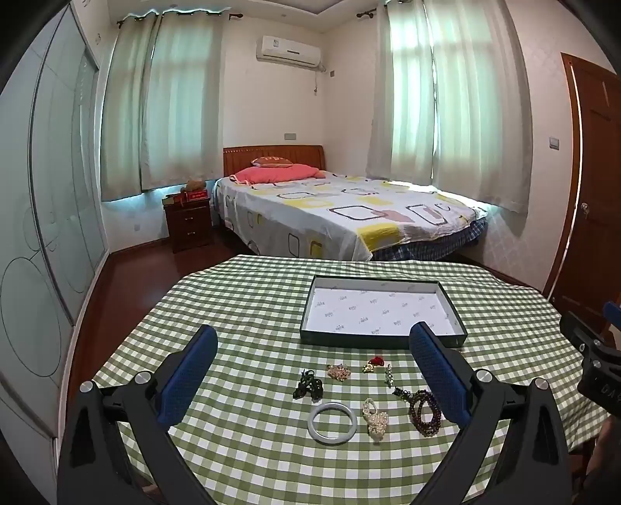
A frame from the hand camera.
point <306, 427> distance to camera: 27.2 cm.
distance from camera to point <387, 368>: 36.4 cm.
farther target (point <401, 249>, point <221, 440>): Point <401, 249>.
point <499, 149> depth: 123.5 cm.
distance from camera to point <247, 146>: 242.8 cm.
